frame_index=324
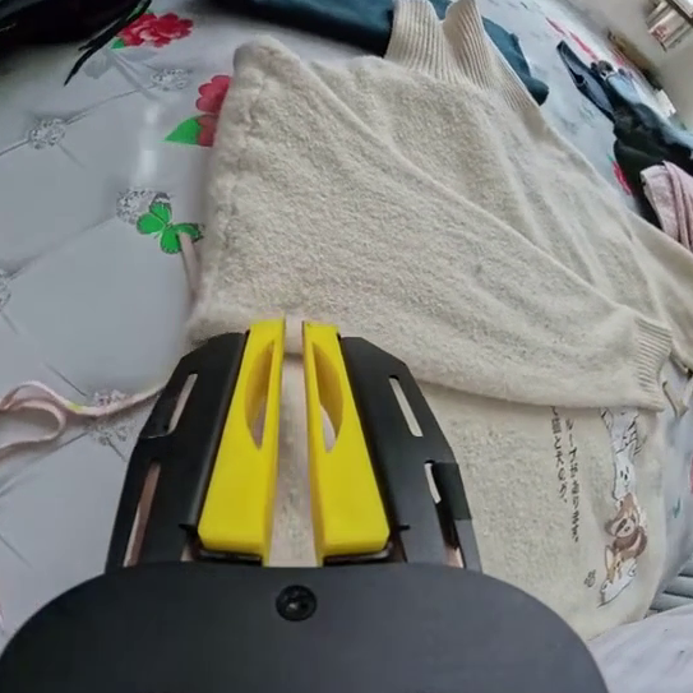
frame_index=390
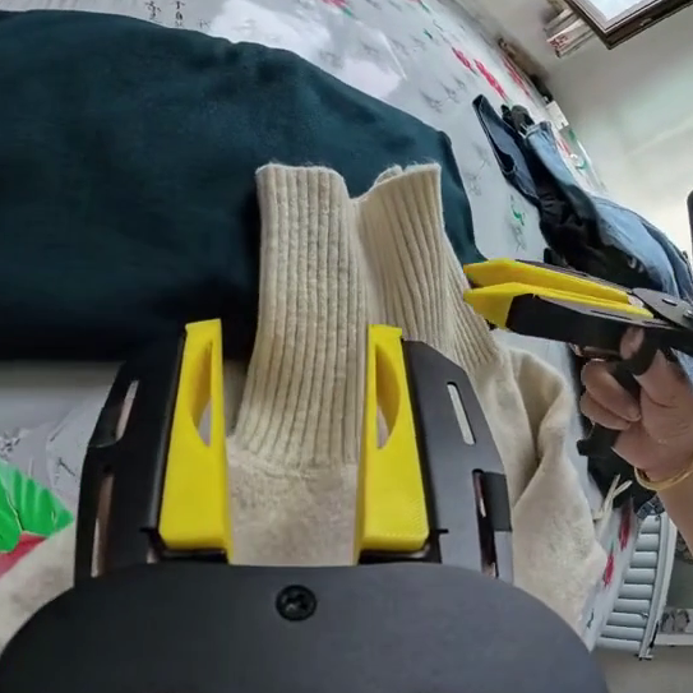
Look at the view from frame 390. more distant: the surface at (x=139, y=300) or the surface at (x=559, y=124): the surface at (x=559, y=124)
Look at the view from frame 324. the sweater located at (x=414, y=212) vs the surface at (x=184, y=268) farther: the sweater located at (x=414, y=212)
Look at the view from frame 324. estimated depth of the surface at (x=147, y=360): 7.1 inches
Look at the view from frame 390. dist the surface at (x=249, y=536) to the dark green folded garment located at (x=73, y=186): 6.7 inches
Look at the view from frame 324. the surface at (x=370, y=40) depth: 11.5 inches
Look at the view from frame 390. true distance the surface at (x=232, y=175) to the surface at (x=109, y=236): 3.0 inches
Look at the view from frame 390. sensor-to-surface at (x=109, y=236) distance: 5.0 inches
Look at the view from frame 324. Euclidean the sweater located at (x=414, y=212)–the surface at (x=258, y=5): 10.7 inches
